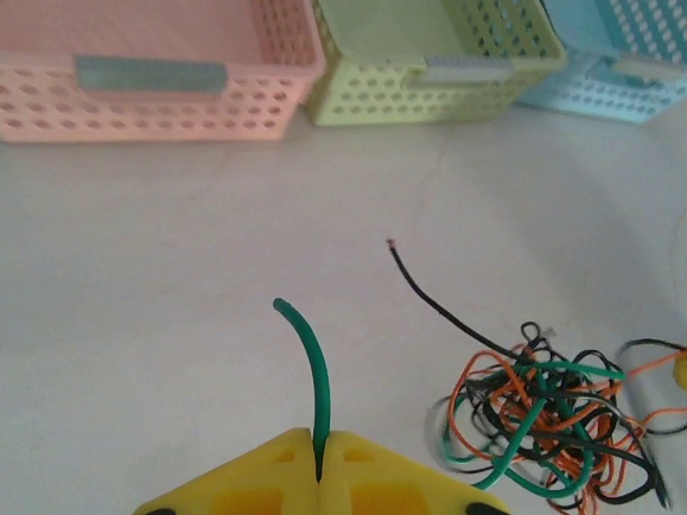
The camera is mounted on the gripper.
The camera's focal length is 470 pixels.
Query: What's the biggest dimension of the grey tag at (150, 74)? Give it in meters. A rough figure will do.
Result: 0.08 meters
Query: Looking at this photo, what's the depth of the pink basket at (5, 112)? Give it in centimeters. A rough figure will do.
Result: 27 centimeters
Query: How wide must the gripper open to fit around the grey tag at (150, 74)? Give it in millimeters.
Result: 17 millimeters
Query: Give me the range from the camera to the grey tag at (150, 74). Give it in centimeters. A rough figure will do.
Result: 25 centimeters
